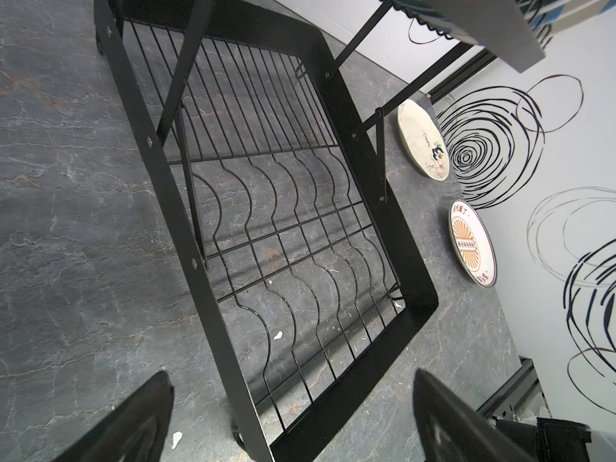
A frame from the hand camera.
Distance, the spot at x=29, y=362 to the spot at x=173, y=419, in m?
Answer: 0.104 m
Find the distance between the spot at x=29, y=362 and the camera. [m]
Answer: 0.161 m
please estimate depth for the spot at x=173, y=419
[m]
Answer: 0.199 m
Let me know the depth of the spot at x=88, y=298. [m]
Answer: 0.189 m
Tell me how far into the scene the spot at x=108, y=170 sits, measured from the camera. [m]
Answer: 0.222 m
what is distance between the spot at x=108, y=170 and the spot at x=293, y=177
[m]
Answer: 0.205 m
Work out how far the spot at x=2, y=184 is from the camera's viewpoint. [m]
Answer: 0.178 m
